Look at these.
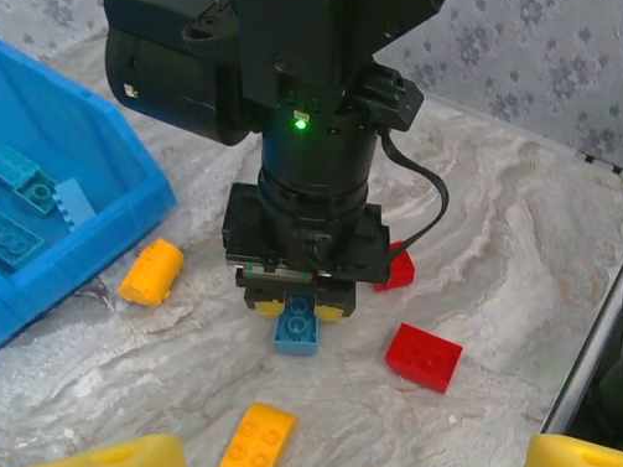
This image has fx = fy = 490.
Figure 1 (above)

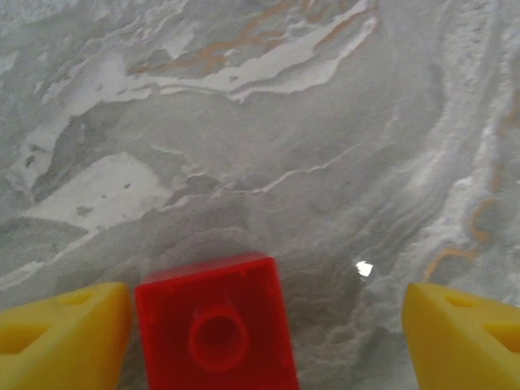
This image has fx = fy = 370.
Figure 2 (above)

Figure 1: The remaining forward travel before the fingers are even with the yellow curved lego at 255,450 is 0.163 metres.
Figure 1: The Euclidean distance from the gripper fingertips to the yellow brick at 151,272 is 0.326 metres.
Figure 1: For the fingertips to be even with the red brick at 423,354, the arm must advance 0.218 metres.
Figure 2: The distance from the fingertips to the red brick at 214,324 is 0.015 metres.
